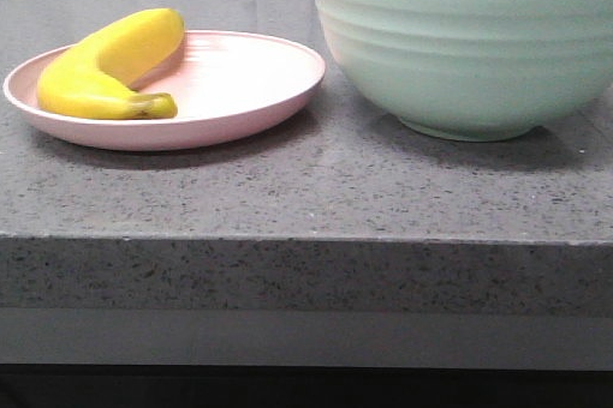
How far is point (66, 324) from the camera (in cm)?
29.7
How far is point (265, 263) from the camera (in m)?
0.257
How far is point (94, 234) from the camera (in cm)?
25.6
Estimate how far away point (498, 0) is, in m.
0.255
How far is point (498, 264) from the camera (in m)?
0.255
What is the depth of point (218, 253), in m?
0.256
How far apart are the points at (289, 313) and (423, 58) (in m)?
0.141
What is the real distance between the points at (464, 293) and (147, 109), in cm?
17.5
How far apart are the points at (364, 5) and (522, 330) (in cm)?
17.8
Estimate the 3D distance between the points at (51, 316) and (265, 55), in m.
0.244
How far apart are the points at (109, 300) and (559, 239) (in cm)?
19.9
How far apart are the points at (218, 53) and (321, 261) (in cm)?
26.2
